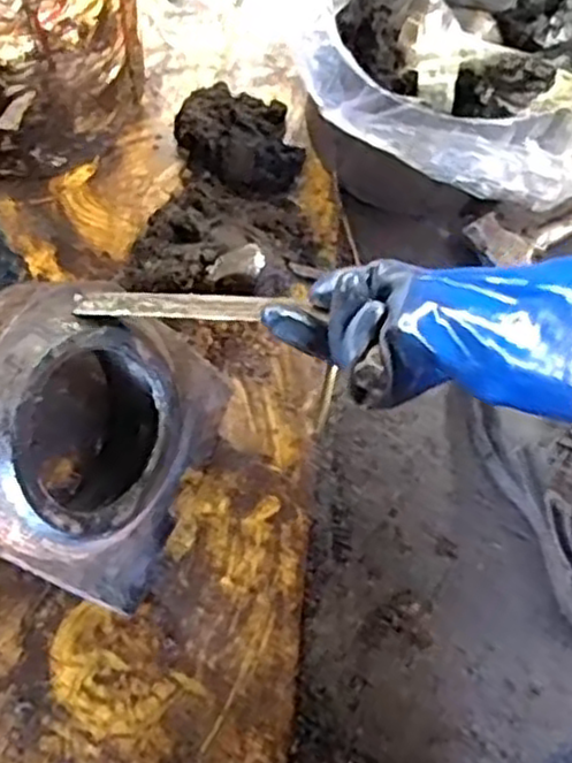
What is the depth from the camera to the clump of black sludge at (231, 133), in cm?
92.9
